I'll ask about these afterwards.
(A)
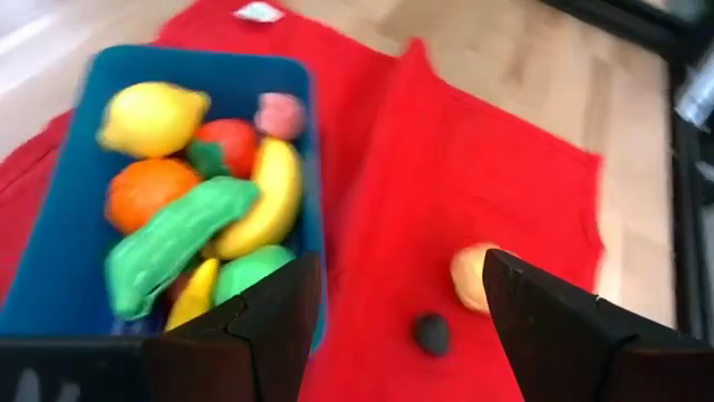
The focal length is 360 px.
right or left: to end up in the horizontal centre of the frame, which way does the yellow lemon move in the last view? Right
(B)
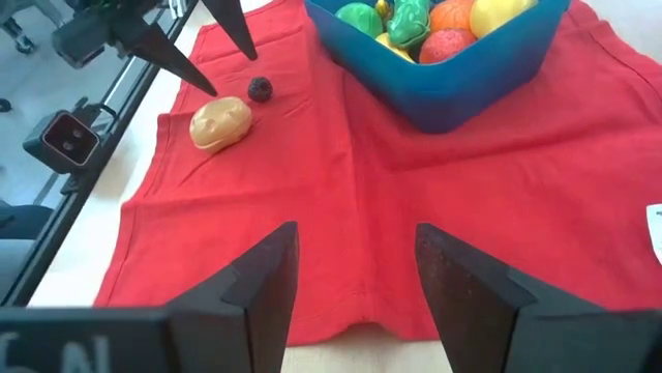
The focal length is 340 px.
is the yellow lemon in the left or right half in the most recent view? Right
